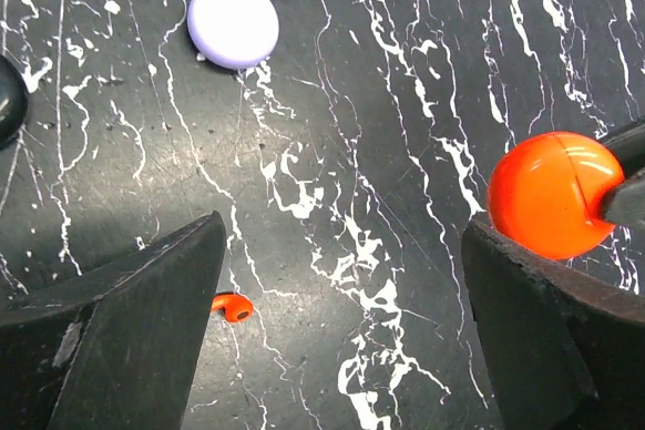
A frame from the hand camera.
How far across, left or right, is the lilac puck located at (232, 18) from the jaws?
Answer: left 6cm
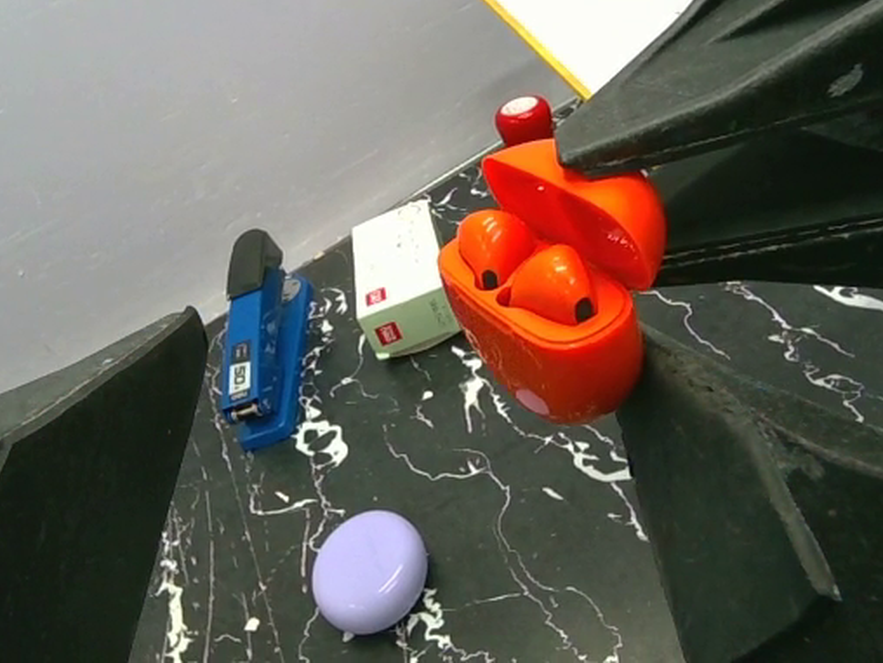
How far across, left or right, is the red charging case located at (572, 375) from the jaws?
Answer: right 3cm
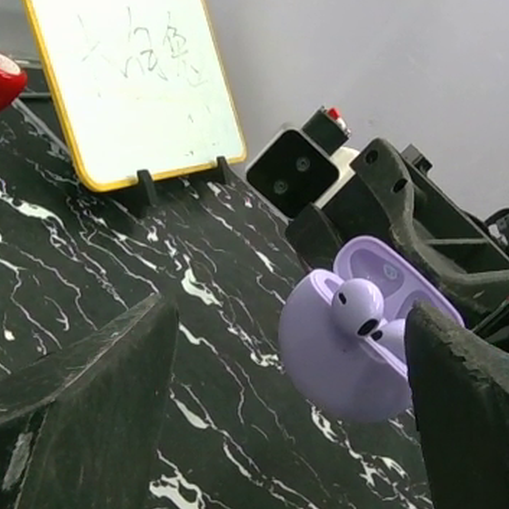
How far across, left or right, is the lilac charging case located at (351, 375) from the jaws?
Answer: right 2cm
